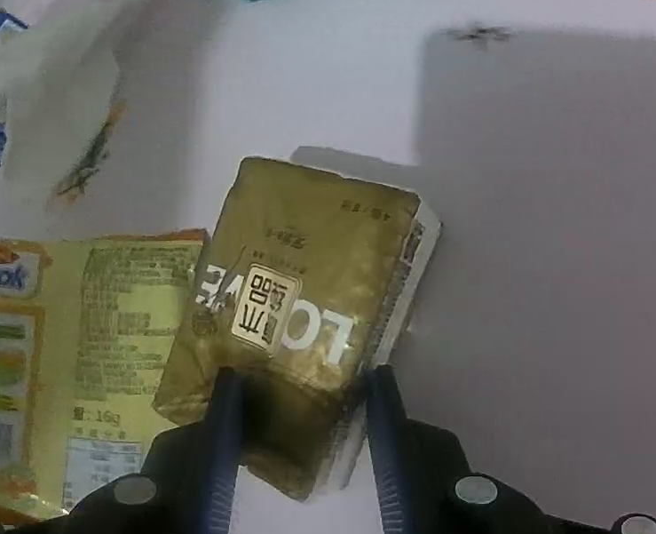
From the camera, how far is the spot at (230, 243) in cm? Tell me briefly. It's 12.3 centimetres away.
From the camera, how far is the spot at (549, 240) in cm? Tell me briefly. It's 12.2 centimetres away.
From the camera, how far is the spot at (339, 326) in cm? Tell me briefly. It's 11.1 centimetres away.
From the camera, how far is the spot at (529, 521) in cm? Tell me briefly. It's 7.0 centimetres away.
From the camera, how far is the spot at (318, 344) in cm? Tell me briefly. It's 11.1 centimetres away.
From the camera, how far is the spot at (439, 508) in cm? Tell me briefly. It's 7.6 centimetres away.
